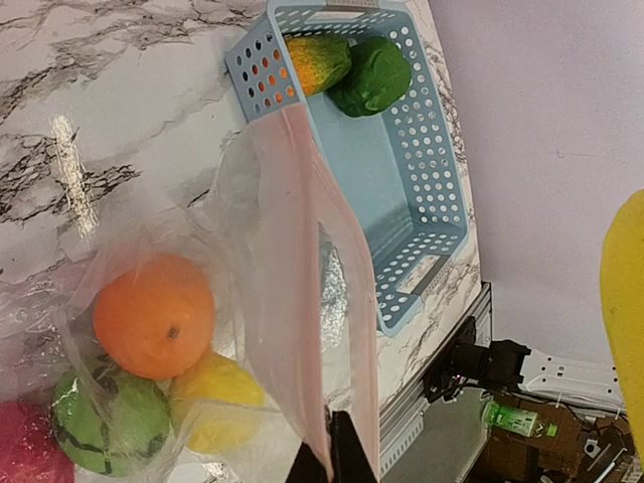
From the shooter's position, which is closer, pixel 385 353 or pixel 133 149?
pixel 133 149

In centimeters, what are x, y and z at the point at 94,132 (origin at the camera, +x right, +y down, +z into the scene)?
(-16.4, -8.1, 19.0)

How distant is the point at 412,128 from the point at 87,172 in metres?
0.345

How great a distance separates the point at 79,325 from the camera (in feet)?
0.628

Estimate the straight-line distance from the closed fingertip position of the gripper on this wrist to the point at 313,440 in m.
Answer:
0.023

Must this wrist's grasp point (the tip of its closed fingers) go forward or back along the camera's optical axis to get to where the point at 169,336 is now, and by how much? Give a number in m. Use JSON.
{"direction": "forward", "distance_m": 0.094}

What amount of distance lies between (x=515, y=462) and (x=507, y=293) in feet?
8.357

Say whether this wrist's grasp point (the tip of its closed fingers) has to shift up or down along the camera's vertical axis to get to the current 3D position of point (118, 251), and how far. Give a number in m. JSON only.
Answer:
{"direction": "up", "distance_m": 0.051}

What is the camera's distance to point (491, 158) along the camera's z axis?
1.950 ft

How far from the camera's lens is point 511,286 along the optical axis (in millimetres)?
677

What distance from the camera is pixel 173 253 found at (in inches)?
9.34

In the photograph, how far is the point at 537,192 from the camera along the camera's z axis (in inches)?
22.06

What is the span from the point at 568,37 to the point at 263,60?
1.771 ft

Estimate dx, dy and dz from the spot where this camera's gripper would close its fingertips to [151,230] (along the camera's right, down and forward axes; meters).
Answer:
(-0.131, -0.066, 0.134)

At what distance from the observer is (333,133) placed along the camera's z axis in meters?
0.345

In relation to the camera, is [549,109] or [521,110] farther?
[521,110]

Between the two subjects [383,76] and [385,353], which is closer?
[383,76]

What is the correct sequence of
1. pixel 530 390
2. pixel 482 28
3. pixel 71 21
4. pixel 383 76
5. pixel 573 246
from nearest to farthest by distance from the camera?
pixel 71 21 → pixel 383 76 → pixel 530 390 → pixel 482 28 → pixel 573 246

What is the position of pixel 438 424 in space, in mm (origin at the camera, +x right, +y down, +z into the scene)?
(213, 341, 575)

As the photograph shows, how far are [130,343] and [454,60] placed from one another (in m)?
0.664

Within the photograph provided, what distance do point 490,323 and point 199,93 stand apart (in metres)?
0.756

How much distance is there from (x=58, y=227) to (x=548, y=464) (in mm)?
3147

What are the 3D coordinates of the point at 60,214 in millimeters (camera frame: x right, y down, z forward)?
(-180, -22, 179)

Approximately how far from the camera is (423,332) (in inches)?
19.85

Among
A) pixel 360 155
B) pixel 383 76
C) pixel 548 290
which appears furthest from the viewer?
pixel 548 290

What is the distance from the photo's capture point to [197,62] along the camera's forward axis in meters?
0.239

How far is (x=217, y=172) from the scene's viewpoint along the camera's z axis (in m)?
0.262
